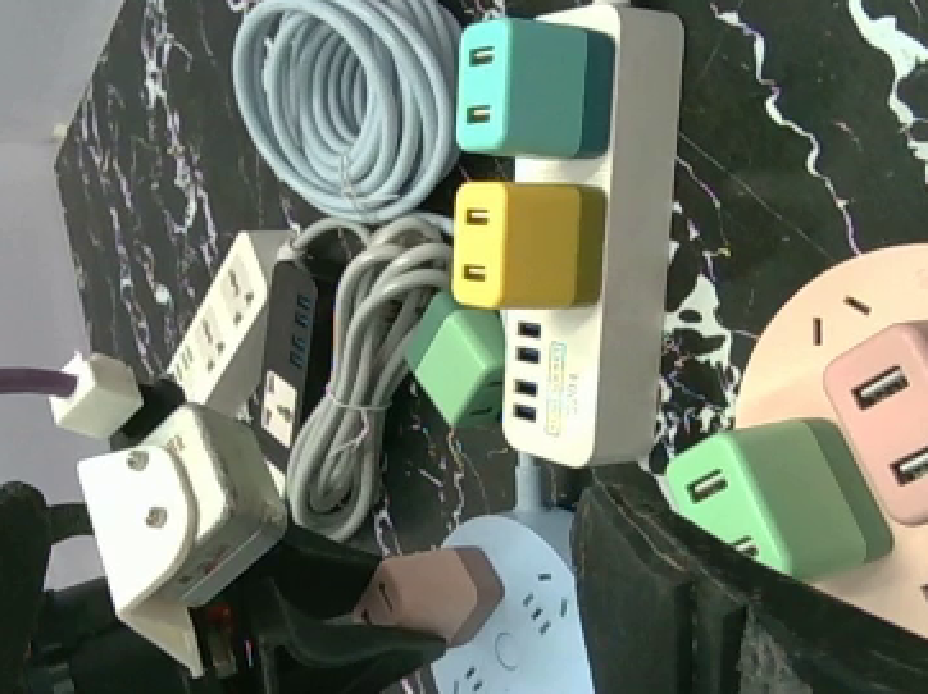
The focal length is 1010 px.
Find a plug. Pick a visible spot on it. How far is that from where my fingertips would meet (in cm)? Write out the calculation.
Where the fingertips would meet: pixel (308, 504), depth ~ 14.9 cm
Plug: pixel (431, 592), depth ~ 38.2 cm
Ahead = object depth - fingertip depth = 38.2 - 14.9 = 23.3 cm
Right of the fingertips ~ 3.4 cm
Down from the fingertips ~ 6.0 cm
Total distance = sqrt(ahead**2 + right**2 + down**2) = sqrt(23.3**2 + 3.4**2 + 6.0**2) = 24.3 cm
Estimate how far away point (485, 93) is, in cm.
31.2
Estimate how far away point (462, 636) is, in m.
0.397
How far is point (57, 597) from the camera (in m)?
0.324
